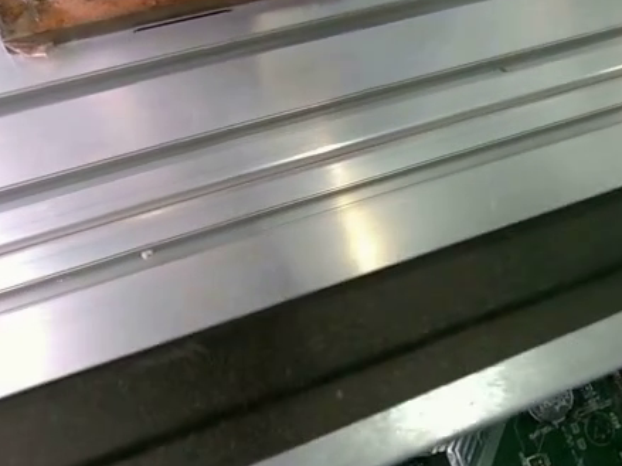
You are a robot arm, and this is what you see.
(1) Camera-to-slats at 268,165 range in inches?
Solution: Seen from the camera, the slats at 268,165 lie at a depth of 9.7 inches.
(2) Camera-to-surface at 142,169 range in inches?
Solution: Seen from the camera, the surface at 142,169 lies at a depth of 9.2 inches.
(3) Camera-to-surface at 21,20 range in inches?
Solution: Seen from the camera, the surface at 21,20 lies at a depth of 9.1 inches.
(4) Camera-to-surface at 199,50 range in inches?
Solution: Seen from the camera, the surface at 199,50 lies at a depth of 9.9 inches.
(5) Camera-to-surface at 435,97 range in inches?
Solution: Seen from the camera, the surface at 435,97 lies at a depth of 10.6 inches.
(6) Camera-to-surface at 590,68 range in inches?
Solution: Seen from the camera, the surface at 590,68 lies at a depth of 11.4 inches.
